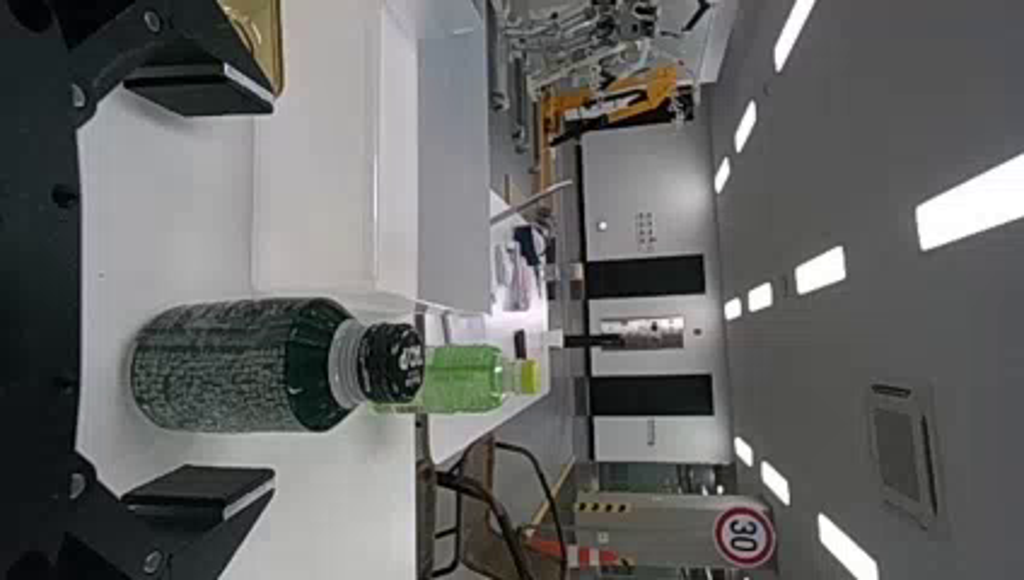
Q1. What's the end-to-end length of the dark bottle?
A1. 13.4 cm

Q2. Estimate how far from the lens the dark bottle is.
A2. 22.9 cm

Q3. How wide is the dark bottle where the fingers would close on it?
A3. 6.0 cm

